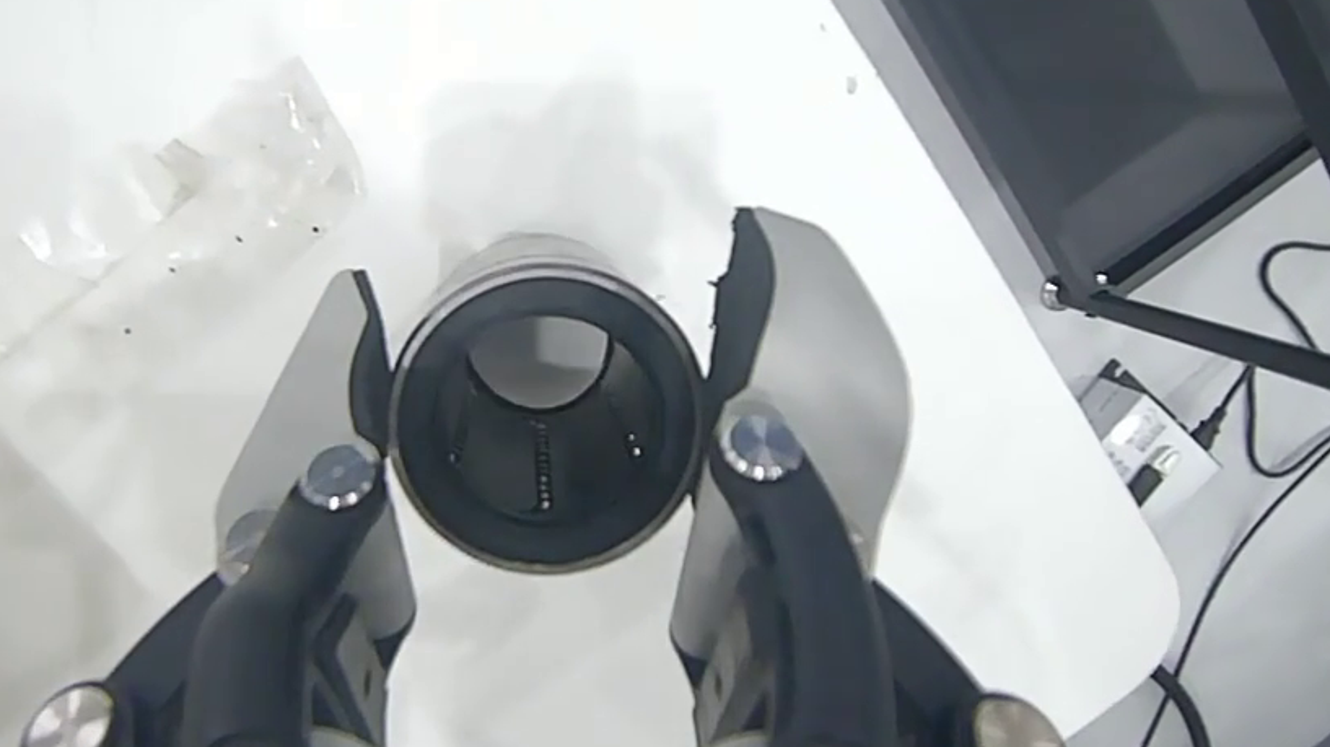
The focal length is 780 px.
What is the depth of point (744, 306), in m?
0.105
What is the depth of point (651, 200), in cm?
19.3
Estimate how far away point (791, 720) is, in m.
0.064
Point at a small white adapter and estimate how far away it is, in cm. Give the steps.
Position in the image: (1153, 440)
Edge pixels: (1086, 387), (1190, 495)
Apparent size = √((1190 - 1086)² + (495 - 387)²) = 150 px
True size ≈ 14.9 cm
Distance from the camera = focal length × true size / apparent size = 780 × 14.9 / 150 = 77.5 cm
